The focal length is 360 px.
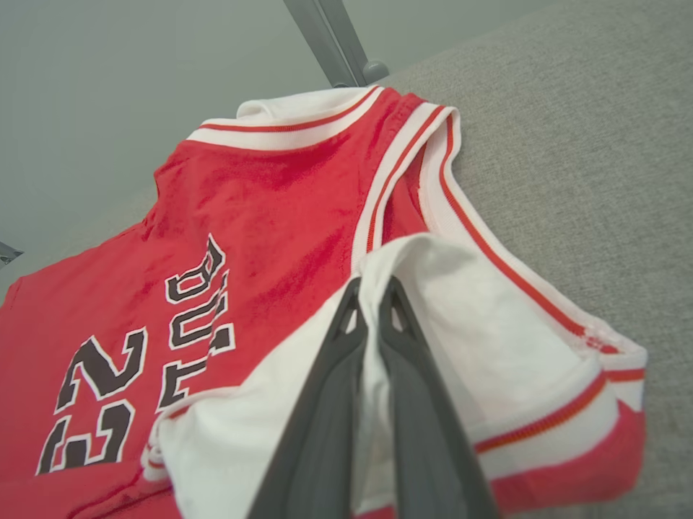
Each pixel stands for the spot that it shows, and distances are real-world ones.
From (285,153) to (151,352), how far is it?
0.461 ft

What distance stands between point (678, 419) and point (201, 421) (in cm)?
13.8

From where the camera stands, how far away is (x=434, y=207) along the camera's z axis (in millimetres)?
164

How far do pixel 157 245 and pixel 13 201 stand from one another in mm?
832

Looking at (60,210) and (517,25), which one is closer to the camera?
(517,25)

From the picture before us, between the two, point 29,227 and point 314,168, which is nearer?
point 314,168

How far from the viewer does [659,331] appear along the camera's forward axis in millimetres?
106

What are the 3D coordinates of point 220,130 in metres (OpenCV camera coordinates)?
(-0.080, -0.083, 0.230)

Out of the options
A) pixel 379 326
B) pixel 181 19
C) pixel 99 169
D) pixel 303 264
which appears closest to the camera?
pixel 379 326

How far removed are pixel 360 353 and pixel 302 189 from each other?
0.163m

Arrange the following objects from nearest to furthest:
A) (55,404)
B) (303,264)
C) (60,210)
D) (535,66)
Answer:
(303,264), (535,66), (55,404), (60,210)

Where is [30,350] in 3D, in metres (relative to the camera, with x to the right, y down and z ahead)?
(-0.247, 0.072, 0.280)

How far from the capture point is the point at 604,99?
0.542 ft

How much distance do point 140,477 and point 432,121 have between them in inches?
8.21

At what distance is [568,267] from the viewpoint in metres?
0.129

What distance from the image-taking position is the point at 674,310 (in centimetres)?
10.7

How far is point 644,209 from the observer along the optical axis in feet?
0.420

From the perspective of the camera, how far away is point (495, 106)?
197 mm

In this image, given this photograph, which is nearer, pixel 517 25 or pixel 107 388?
pixel 107 388

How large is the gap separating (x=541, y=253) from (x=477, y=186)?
0.048 metres

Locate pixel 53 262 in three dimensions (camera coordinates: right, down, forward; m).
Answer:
(-0.300, 0.003, 0.369)

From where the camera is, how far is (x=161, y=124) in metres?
0.662

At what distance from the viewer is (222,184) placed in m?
0.229
